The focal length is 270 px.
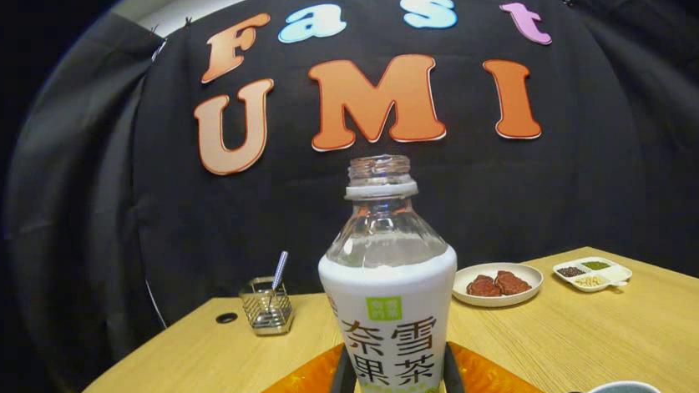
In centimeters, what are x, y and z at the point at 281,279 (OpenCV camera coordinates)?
(-13.7, 17.7, 49.6)

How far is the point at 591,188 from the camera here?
60.9 cm

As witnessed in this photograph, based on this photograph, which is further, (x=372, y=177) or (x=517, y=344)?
(x=517, y=344)

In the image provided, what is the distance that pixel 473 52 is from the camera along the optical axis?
2.149 ft

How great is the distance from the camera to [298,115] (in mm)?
697

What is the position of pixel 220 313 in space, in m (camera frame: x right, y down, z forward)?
(-0.308, 0.285, 0.519)

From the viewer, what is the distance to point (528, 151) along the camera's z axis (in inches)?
24.92

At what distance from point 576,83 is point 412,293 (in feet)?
3.41

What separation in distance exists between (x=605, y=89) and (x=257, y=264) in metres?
1.39

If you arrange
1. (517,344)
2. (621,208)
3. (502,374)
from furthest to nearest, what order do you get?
(621,208) > (517,344) > (502,374)

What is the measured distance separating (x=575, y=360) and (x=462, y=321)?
0.646ft

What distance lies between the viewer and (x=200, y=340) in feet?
1.31

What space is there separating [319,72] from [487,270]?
28.28 inches

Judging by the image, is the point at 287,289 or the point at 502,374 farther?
the point at 287,289

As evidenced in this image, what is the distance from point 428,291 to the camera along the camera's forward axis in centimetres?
9.0

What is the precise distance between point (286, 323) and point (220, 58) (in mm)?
944

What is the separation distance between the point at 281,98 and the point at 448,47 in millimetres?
505

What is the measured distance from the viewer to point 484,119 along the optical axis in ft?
2.12

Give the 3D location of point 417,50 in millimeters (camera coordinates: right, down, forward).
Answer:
(170, -494, 670)

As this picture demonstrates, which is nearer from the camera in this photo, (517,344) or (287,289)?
(517,344)

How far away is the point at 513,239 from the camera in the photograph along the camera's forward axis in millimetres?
632

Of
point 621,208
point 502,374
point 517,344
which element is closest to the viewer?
point 502,374

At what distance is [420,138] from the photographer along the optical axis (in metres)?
0.66
